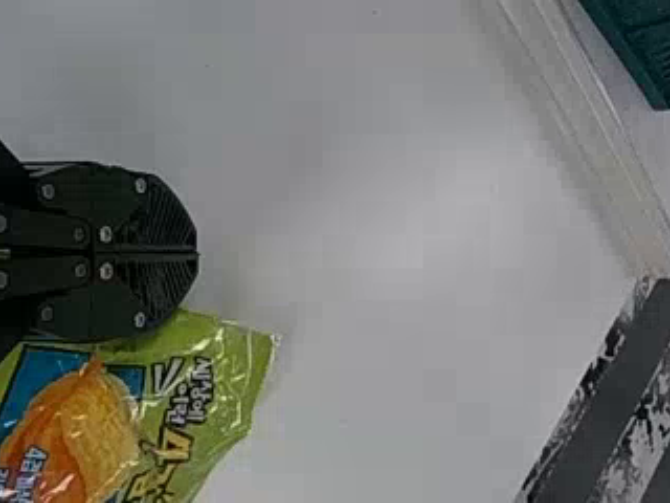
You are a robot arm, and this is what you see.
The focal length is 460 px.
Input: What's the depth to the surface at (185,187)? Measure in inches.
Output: 8.4in.
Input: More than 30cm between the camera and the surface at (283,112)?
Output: No.
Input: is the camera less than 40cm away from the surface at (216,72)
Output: Yes.
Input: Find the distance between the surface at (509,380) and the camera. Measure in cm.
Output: The camera is 34.2cm from the surface at (509,380).
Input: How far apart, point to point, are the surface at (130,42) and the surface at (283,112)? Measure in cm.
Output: I get 7.4cm.
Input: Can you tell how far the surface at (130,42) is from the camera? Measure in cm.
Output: It's 19.5cm away.
